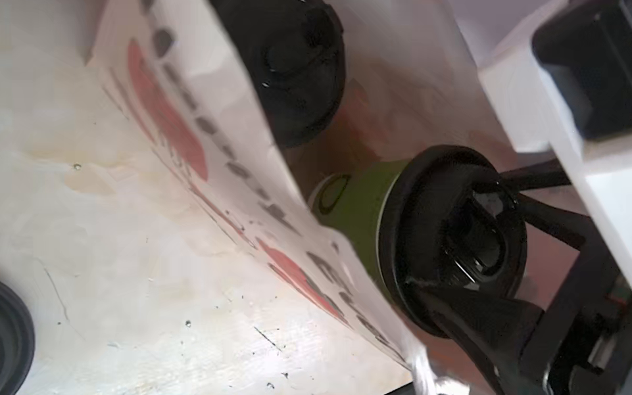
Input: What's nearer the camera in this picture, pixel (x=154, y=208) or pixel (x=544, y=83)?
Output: pixel (x=544, y=83)
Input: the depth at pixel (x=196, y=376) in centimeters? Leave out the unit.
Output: 36.6
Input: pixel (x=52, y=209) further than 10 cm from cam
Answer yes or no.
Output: yes
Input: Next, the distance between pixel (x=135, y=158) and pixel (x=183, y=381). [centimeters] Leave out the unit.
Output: 15.8
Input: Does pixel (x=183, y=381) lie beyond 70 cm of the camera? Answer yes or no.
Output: no
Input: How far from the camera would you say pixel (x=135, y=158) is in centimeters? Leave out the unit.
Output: 34.0
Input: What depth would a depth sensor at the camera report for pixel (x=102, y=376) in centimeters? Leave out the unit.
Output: 33.7
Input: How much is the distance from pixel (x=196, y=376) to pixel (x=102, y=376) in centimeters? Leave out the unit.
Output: 6.0
